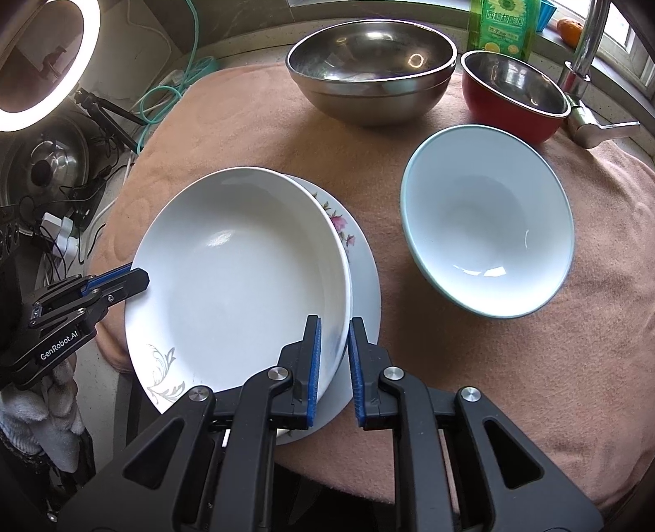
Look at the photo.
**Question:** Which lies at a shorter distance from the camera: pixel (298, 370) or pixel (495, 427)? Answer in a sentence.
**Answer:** Measured from the camera, the closer of pixel (298, 370) and pixel (495, 427) is pixel (495, 427).

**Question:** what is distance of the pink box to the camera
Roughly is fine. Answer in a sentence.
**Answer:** I don't see any pink box in this image.

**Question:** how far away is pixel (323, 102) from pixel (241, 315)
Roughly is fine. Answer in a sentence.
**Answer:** The distance of pixel (241, 315) from pixel (323, 102) is about 164mm.

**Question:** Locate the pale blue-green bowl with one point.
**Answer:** (490, 221)

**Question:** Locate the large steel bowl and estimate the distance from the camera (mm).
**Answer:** (372, 73), 186mm

